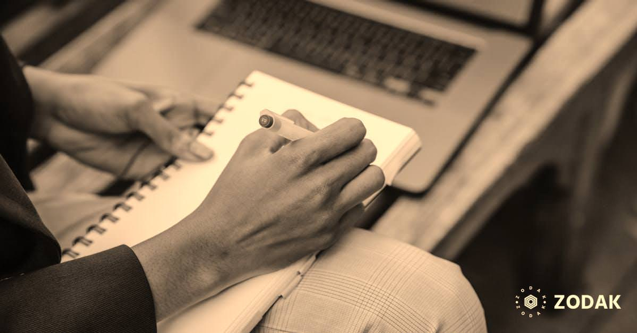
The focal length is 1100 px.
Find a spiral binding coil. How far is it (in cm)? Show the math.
Position in the image: (146, 184)
Edges: (69, 257), (251, 84)
Size in pixels = √((251 - 69)² + (257 - 84)²) = 251 px
Physical size ≈ 19.6 cm
Depth = focal length · physical size / size in pixels = 1100 · 19.6 / 251 = 85.9 cm
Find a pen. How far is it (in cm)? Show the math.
Position in the image: (282, 125)
Edges: (259, 116), (306, 136)
Size in pixels = √((306 - 259)² + (136 - 116)²) = 51 px
Physical size ≈ 3.6 cm
Depth = focal length · physical size / size in pixels = 1100 · 3.6 / 51 = 77.6 cm
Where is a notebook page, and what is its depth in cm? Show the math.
Position in the image: (329, 114)
Edges: (249, 79), (418, 146)
Size in pixels = √((418 - 249)² + (146 - 79)²) = 182 px
Physical size ≈ 14.4 cm
Depth = focal length · physical size / size in pixels = 1100 · 14.4 / 182 = 87.0 cm
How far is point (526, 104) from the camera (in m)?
1.004
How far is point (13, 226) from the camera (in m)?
0.779
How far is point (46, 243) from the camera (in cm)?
79.3
